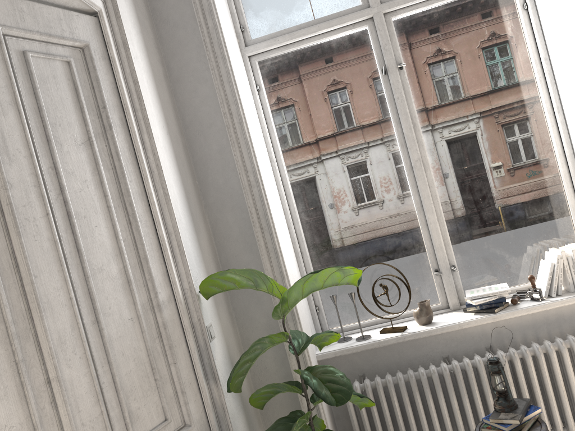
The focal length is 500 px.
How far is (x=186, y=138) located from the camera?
2796 millimetres

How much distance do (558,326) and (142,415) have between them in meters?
2.32

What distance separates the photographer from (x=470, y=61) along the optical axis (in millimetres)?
3063

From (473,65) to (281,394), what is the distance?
2280 mm

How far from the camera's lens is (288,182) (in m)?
3.23

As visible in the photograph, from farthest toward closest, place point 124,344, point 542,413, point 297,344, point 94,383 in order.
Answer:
point 542,413 > point 297,344 > point 124,344 > point 94,383

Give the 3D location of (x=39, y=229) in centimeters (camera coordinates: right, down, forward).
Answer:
(-83, 3, 166)

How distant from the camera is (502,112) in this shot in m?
3.05

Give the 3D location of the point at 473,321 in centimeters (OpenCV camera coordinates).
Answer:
(106, 58, 284)

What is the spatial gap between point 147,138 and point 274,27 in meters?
1.47

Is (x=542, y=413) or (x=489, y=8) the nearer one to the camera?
(x=542, y=413)

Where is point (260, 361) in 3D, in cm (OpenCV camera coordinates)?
(-15, 80, 281)

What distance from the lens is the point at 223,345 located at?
99.3 inches

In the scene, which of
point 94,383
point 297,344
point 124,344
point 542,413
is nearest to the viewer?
point 94,383

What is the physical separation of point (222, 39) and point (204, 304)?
4.73 feet

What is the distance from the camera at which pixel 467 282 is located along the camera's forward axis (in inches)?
123

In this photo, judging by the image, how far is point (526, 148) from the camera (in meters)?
3.05

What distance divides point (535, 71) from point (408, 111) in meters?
0.79

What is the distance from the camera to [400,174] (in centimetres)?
315

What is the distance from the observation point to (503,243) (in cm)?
309

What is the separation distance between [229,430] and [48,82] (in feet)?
5.28

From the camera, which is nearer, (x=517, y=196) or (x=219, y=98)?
(x=219, y=98)

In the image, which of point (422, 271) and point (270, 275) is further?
point (422, 271)
